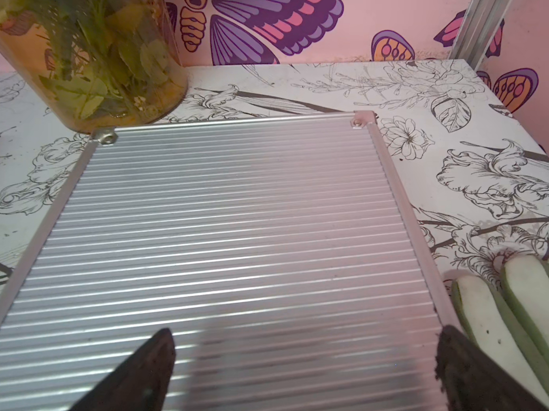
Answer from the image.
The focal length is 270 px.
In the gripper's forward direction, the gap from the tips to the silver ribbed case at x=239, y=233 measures 5.7 centimetres.
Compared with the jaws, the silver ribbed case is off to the left.
